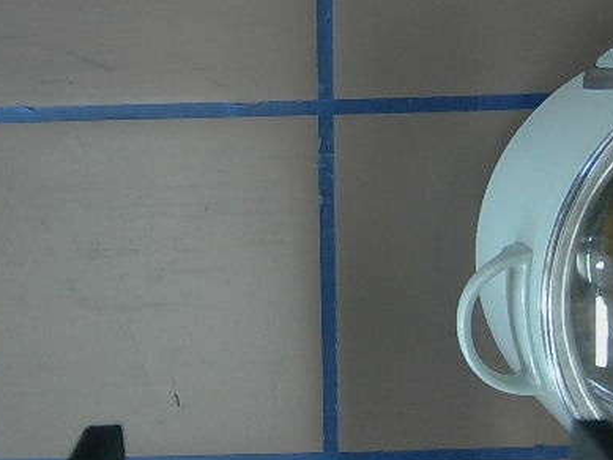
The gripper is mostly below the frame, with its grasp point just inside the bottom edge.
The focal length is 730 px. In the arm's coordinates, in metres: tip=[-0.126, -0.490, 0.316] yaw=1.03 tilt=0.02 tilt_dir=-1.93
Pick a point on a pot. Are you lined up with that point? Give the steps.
Pot: at (533, 207)
Spot straight below the gripper: (312, 213)
Offset right in the image ≈ 0.110 m
Offset up in the image ≈ 0.018 m
Image right, in the arm's axes = (cos(yaw), sin(yaw)) = (cos(1.03), sin(1.03)) = (0.515, 0.857)
Image up, in the arm's axes = (-sin(yaw), cos(yaw)) = (-0.857, 0.515)
Move = offset right * image right + offset up * image up = 0.110 * (0.515, 0.857) + 0.018 * (-0.857, 0.515) = (0.041, 0.104) m
Target = tip + move = (-0.126, -0.490) + (0.041, 0.104) = (-0.085, -0.386) m
Length of the move = sqrt(0.041^2 + 0.104^2) = 0.112 m
Lined up (within 0.02 m)? 0.112 >= 0.02, so no
